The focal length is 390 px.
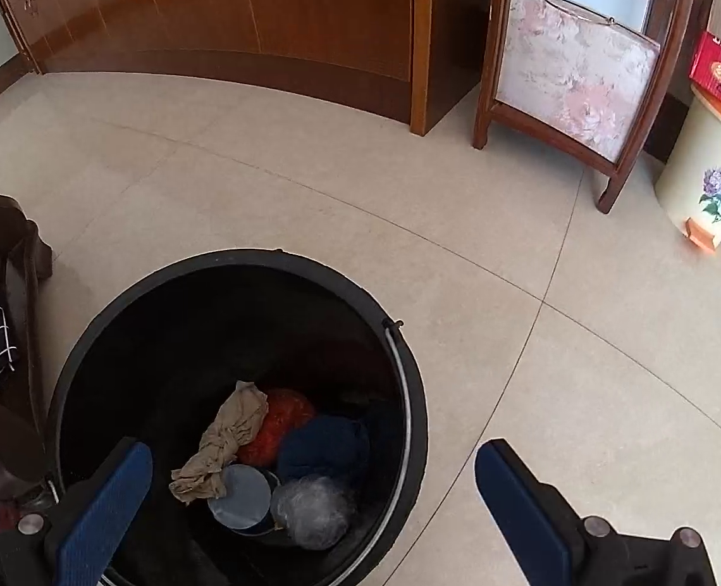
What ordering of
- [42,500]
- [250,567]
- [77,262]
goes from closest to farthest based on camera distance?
[250,567] < [42,500] < [77,262]

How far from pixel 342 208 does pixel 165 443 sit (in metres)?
0.441

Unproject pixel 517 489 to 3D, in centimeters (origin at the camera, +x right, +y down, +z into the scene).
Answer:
(4.0, 4.6, 8.1)

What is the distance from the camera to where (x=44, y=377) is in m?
0.452

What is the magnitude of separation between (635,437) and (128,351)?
60.2 centimetres

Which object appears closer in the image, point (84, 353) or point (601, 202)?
point (84, 353)

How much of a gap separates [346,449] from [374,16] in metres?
0.694

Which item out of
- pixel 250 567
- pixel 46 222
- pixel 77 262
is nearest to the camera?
pixel 250 567

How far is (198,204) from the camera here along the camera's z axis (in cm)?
63.8

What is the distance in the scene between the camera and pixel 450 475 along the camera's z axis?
398 millimetres

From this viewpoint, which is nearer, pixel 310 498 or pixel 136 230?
pixel 310 498

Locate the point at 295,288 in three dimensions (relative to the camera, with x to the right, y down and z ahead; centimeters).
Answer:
(-4.4, -0.3, 26.4)

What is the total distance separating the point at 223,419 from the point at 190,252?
31.5 cm

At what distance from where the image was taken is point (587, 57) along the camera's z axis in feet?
1.526

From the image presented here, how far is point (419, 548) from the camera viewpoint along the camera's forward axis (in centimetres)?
35.2

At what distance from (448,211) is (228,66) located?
719mm

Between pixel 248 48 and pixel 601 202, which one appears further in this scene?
pixel 248 48

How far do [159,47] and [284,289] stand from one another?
114.2 centimetres

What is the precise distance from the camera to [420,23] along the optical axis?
0.545m

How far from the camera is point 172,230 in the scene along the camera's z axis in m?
0.607

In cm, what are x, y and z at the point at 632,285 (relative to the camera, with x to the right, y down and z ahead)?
(46.6, -2.4, 54.5)

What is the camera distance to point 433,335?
49.6 cm

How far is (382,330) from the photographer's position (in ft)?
0.744
